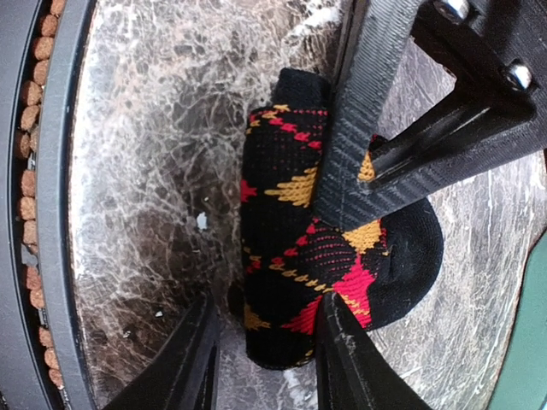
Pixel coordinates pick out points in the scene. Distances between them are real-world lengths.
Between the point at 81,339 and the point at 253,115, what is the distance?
3.53 inches

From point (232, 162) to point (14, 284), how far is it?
82mm

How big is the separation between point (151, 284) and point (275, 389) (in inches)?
2.81

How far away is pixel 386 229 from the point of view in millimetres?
103

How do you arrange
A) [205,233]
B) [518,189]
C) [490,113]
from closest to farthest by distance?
[490,113]
[205,233]
[518,189]

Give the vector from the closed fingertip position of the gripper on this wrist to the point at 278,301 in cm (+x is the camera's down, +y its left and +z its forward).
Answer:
(-0.3, -0.3, 0.1)

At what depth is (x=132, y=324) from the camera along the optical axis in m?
0.084

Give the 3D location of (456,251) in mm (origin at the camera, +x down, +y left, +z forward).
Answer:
(27, -115, 149)

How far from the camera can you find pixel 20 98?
0.211 feet

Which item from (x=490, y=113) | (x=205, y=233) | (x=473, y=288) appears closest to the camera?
(x=490, y=113)

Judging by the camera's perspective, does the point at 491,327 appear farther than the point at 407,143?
Yes

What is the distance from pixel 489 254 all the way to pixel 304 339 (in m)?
0.178

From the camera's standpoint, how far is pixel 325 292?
0.081 meters

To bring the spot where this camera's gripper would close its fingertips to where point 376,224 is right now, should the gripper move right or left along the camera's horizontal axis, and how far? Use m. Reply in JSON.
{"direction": "right", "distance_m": 0.037}

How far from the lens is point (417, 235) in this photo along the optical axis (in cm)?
11.2

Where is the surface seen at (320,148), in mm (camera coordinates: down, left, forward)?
(-15, -14, 74)

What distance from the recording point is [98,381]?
80 millimetres

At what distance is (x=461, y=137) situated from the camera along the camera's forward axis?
0.213 feet

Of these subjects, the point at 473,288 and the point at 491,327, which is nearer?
the point at 473,288

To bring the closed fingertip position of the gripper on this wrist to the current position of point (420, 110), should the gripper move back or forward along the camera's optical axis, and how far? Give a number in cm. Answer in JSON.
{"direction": "forward", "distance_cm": 4.2}

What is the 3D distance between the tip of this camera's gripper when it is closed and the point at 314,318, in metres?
0.014

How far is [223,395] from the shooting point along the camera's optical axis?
99 mm

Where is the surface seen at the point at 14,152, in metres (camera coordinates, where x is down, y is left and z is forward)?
(-0.016, 0.076, 0.065)

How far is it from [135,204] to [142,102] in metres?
0.030

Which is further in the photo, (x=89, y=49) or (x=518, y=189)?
(x=518, y=189)

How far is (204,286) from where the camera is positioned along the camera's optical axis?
3.63 inches

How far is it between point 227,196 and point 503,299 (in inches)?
10.89
